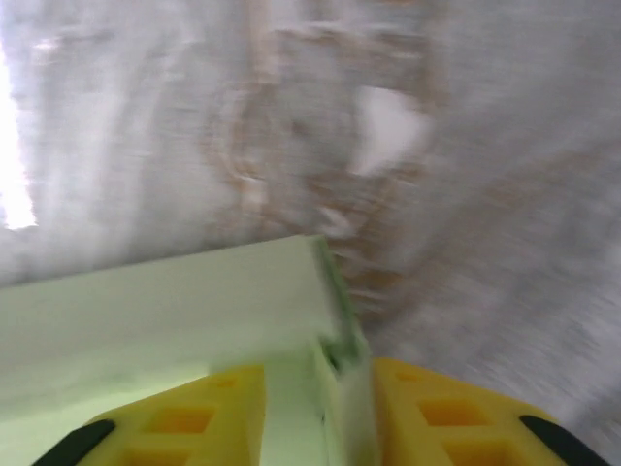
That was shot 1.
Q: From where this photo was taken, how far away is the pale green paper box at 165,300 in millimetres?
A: About 77 millimetres.
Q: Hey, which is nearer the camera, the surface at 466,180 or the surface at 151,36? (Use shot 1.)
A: The nearer one is the surface at 151,36.
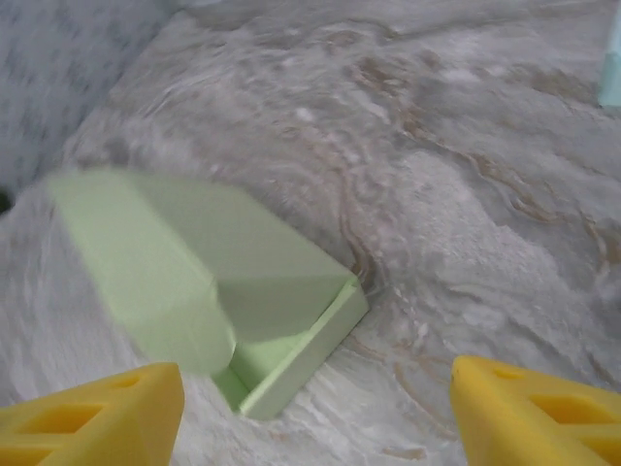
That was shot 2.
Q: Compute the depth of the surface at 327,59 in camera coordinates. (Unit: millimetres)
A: Close to 443 millimetres.
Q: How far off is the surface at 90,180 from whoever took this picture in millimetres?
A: About 228 millimetres from the camera.
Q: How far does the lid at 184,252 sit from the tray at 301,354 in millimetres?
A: Estimated: 97 millimetres.
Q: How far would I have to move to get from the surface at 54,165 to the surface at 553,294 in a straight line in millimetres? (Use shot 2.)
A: It's about 669 millimetres.
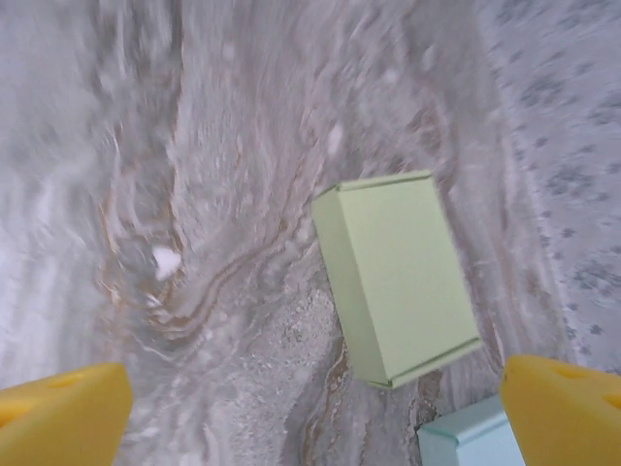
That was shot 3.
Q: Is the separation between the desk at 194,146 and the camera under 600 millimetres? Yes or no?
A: yes
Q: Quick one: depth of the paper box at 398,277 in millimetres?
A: I'd estimate 288 millimetres.
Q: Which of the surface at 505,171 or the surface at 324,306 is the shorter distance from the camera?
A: The nearer one is the surface at 324,306.
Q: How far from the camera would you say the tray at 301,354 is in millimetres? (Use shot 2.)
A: Somewhere near 228 millimetres.
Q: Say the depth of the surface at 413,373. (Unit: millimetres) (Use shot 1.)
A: About 81 millimetres.
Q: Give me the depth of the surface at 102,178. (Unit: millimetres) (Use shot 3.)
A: 248 millimetres, roughly.
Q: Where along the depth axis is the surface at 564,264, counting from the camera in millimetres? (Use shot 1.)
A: It's about 120 millimetres away.
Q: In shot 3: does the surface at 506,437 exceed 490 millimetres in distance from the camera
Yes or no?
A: no
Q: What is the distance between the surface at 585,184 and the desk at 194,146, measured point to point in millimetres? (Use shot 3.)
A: Roughly 427 millimetres in a straight line.
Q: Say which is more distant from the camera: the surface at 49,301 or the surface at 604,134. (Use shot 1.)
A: The farther one is the surface at 604,134.
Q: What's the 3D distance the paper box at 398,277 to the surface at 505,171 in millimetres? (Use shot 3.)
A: I'd say 251 millimetres.
